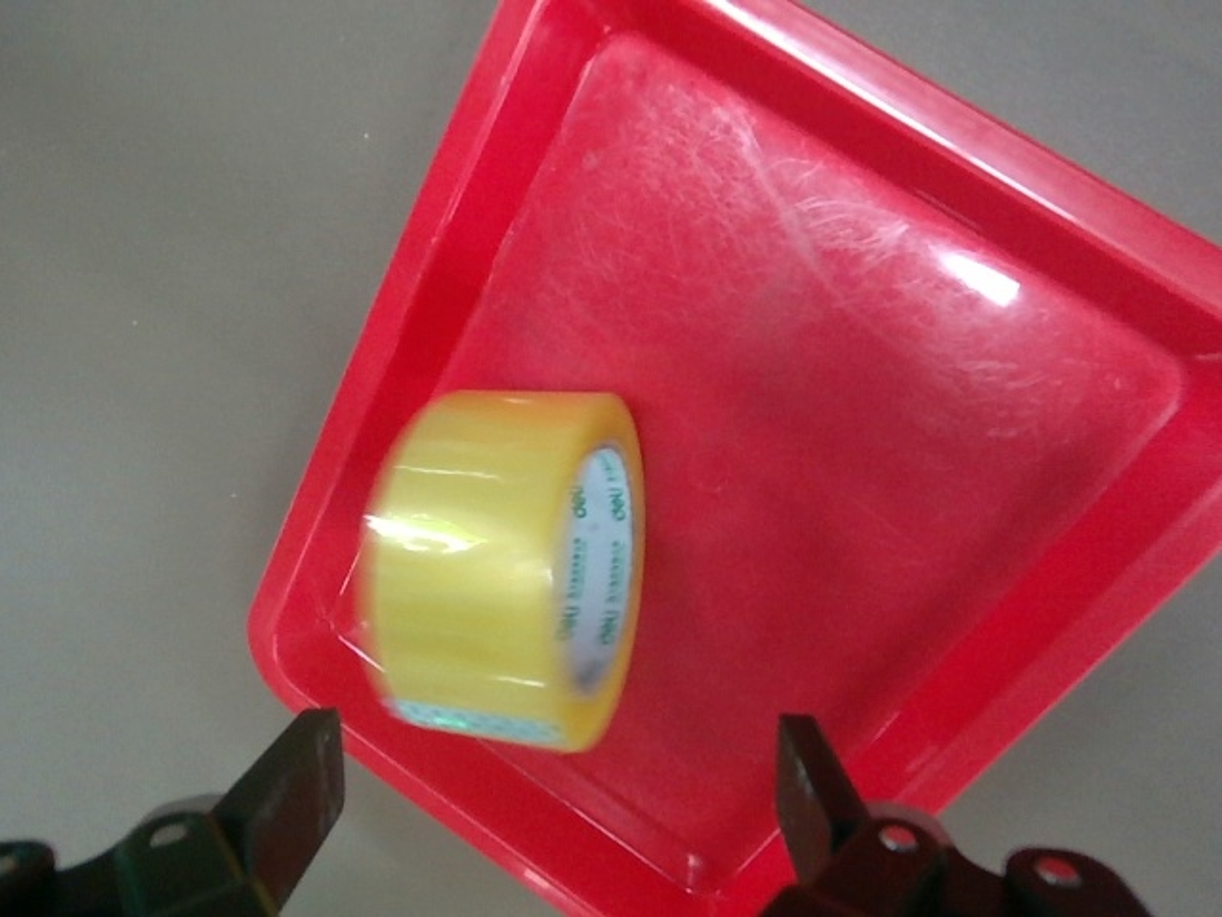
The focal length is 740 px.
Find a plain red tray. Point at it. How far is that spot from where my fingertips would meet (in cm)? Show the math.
Where the fingertips would meet: pixel (567, 730), depth: about 16.4 cm
Plain red tray: pixel (913, 362), depth: about 24.2 cm
Ahead = object depth - fingertip depth = 24.2 - 16.4 = 7.8 cm
Right of the fingertips: about 10.8 cm
Down from the fingertips: about -9.2 cm
Total distance = sqrt(ahead^2 + right^2 + down^2) = sqrt(7.8^2 + 10.8^2 + (-9.2)^2) = 16.2 cm
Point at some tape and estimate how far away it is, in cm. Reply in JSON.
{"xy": [503, 553], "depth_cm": 18.8}
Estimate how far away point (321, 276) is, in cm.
30.2
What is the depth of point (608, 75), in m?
0.245
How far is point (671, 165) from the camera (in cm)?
24.7
